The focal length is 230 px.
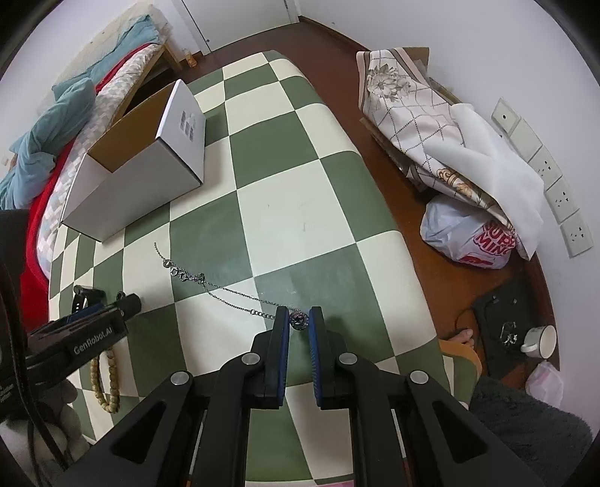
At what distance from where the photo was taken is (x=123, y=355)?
0.166 m

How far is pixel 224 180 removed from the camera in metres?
0.197

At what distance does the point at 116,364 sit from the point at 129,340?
0.042m

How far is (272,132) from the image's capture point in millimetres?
205

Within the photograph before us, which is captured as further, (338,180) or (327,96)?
(327,96)

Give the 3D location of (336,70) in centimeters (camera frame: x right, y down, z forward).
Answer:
(20.0, -95.8, 90.9)

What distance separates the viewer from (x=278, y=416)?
12.9 centimetres

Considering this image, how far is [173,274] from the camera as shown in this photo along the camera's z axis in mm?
178

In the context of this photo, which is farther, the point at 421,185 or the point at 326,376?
the point at 421,185

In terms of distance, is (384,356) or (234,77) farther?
(234,77)

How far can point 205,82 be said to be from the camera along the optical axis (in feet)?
0.939

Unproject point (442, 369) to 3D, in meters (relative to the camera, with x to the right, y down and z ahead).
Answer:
(0.096, 0.077, 0.118)

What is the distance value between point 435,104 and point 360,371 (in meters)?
0.712

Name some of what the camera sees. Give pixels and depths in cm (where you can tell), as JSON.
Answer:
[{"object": "thin silver chain necklace", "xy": [299, 321]}, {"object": "green-and-cream checked desk", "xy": [300, 209], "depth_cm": 17.2}]

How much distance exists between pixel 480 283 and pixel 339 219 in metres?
0.594

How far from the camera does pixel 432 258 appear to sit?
1.808 ft

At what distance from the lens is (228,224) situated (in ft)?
0.594

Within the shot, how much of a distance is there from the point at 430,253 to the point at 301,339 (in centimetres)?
54.9
